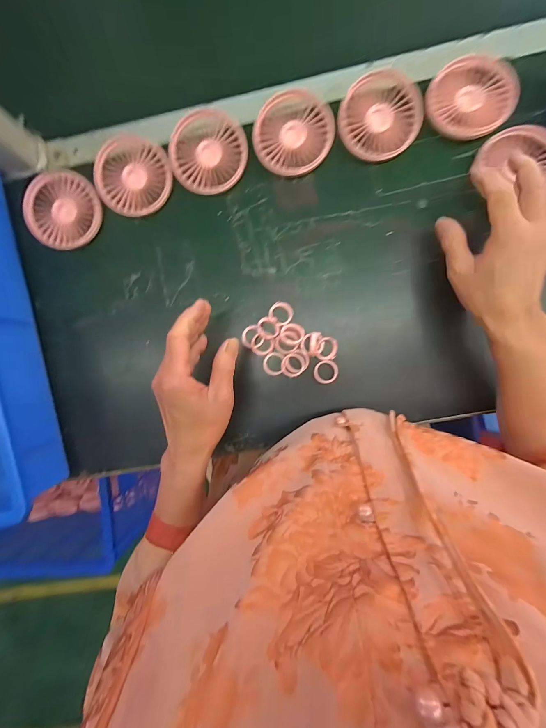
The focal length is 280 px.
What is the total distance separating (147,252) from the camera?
0.35 m

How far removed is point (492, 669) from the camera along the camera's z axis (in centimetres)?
11.4

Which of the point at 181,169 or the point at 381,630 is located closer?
the point at 381,630

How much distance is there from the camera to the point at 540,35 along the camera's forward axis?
12.37 inches

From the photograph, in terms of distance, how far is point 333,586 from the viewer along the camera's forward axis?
15.7 centimetres

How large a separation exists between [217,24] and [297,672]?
1078mm

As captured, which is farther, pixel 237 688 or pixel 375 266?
pixel 375 266

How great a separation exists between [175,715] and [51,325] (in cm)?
39.3

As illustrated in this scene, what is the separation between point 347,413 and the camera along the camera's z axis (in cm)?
28.1

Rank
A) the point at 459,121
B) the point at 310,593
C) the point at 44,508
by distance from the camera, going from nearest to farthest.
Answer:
the point at 310,593 → the point at 459,121 → the point at 44,508

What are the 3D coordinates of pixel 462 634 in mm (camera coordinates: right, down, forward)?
(85, 122, 126)

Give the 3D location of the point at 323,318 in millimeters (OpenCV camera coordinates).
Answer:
(64, -57, 349)

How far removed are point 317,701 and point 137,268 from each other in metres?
0.40

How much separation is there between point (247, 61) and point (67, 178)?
67.1 centimetres

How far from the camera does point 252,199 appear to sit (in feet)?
1.13

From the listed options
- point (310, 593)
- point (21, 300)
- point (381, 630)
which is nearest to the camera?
point (381, 630)

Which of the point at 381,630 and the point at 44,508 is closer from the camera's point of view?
the point at 381,630

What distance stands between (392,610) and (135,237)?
1.376 ft

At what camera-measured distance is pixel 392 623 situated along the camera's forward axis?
134 mm

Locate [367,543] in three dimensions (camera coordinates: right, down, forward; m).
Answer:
(0.059, 0.114, 0.175)

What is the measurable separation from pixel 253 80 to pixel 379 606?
3.449ft

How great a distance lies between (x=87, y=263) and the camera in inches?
13.80

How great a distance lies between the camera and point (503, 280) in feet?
0.82
